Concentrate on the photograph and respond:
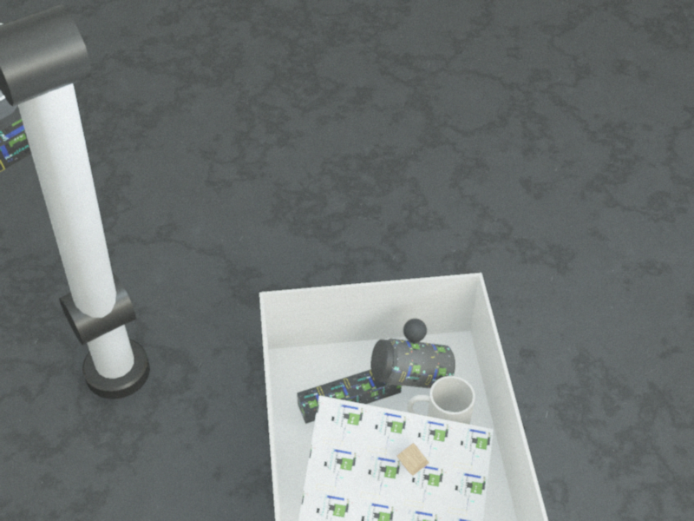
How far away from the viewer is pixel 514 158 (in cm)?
217.6

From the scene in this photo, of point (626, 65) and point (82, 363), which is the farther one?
point (626, 65)

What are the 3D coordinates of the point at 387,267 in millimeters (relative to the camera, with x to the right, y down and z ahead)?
(83, 13, 1965)

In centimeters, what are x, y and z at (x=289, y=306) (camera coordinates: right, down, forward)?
(-10.4, 8.2, 173.4)

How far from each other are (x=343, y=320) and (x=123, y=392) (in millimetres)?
421

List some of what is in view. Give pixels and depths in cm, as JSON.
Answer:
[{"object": "ball", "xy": [415, 330], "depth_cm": 167.8}, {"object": "cube", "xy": [413, 459], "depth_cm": 151.5}]

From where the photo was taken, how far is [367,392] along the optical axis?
171.7 centimetres

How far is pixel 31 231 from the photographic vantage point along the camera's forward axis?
2.028 metres

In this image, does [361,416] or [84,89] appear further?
[84,89]

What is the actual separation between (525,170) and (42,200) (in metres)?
1.067

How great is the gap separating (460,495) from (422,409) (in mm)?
219

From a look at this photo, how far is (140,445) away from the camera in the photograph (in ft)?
5.562

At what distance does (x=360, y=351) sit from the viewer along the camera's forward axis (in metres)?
1.824

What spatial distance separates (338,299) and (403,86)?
0.798 m

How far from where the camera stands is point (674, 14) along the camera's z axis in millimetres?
2539

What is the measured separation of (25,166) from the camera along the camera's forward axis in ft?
7.079

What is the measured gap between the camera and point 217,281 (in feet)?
6.362

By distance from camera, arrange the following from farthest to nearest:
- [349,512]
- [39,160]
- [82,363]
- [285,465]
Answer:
1. [82,363]
2. [285,465]
3. [349,512]
4. [39,160]
